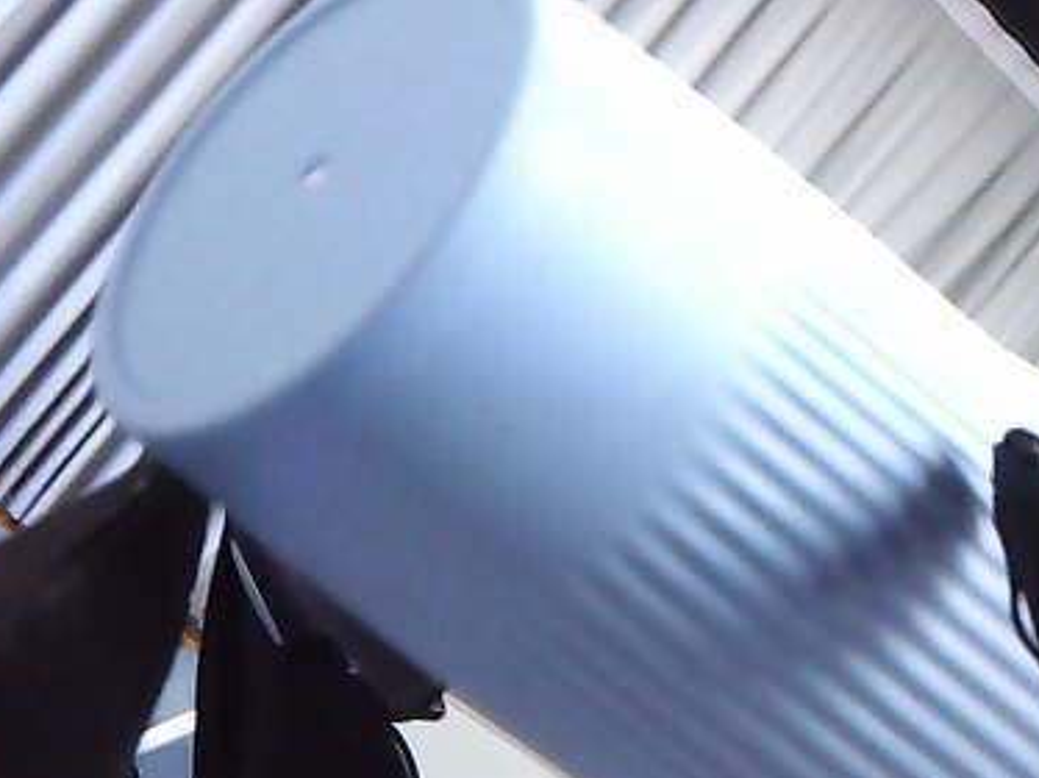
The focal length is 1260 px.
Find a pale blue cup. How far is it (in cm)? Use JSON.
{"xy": [529, 387], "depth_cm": 11.9}
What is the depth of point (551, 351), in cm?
11.9
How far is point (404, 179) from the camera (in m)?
0.124
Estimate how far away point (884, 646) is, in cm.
12.8
